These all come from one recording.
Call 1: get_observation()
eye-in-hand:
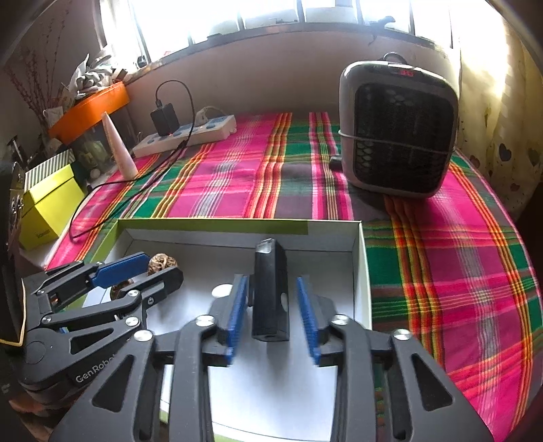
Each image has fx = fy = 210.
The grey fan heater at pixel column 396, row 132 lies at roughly 13.9 cm from the camera.
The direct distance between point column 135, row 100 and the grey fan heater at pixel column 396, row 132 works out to 64.9 cm.
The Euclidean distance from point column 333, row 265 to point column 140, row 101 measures 64.6 cm.
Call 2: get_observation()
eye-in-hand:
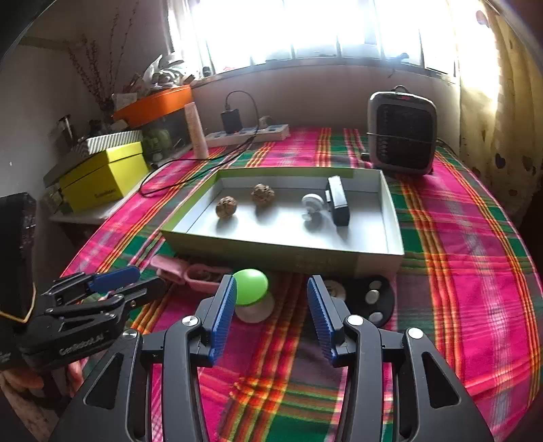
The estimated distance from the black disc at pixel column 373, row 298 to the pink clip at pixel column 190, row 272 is 15.9 cm.
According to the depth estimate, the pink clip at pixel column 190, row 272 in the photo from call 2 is 18.5 cm from the camera.
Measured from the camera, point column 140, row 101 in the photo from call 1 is 43.6 cm away.
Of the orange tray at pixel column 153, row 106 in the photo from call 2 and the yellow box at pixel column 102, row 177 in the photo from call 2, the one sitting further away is the orange tray.
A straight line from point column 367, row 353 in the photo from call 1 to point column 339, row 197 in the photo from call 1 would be 16.6 cm long.
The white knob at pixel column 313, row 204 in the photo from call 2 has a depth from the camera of 22.9 cm.
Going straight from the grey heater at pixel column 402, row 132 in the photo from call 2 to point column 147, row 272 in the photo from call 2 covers 39.6 cm.
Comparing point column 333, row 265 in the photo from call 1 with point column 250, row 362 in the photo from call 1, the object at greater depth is point column 333, row 265 in the photo from call 1.
